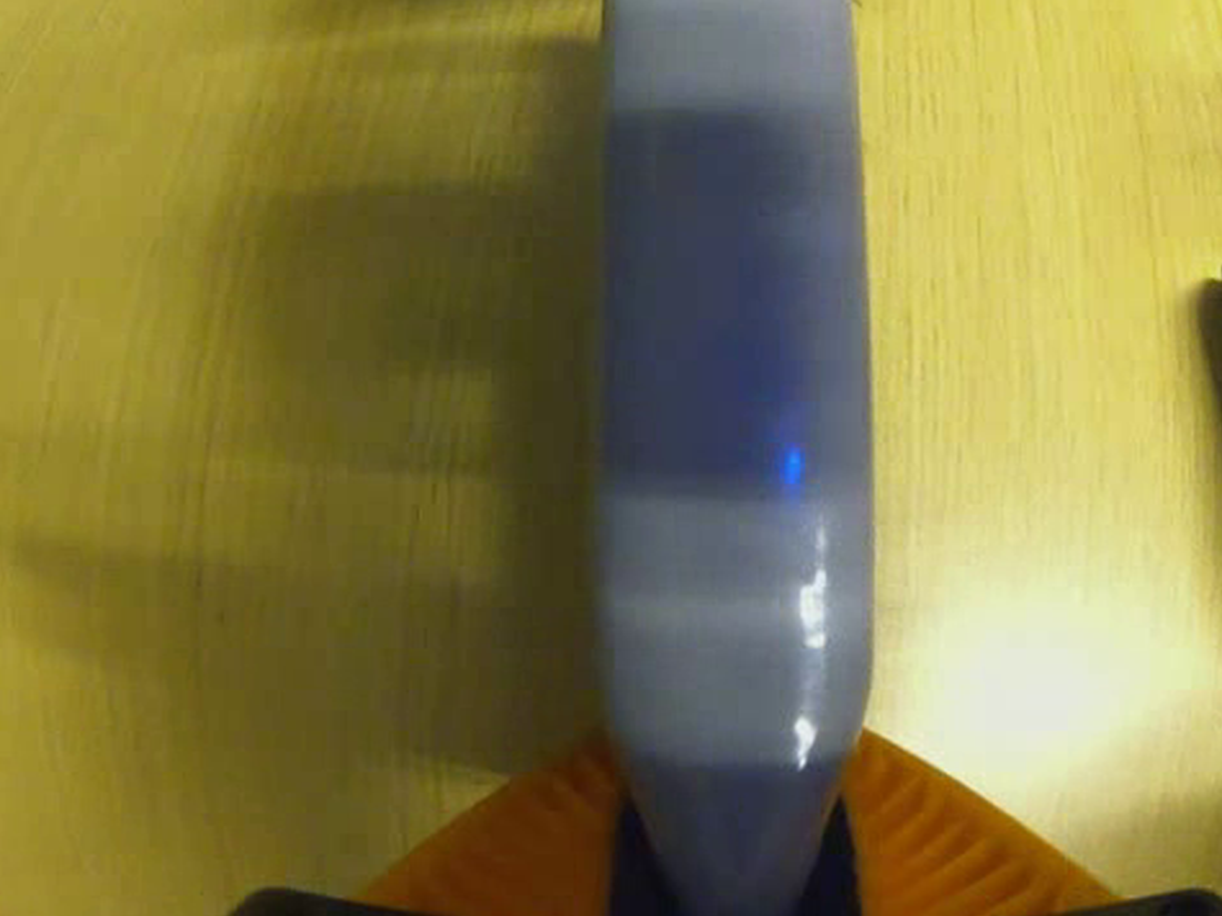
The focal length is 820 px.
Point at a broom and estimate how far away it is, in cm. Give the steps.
Location: (734, 392)
Edge pixels: (598, 593), (870, 593)
Apparent span = 870 − 598 = 272 px
Real span ≈ 3.0 cm
Distance = focal length × real span / apparent span = 820 × 3.0 / 272 = 9.0 cm
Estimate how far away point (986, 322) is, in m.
0.161
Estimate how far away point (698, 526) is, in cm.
8.4
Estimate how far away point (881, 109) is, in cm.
17.1
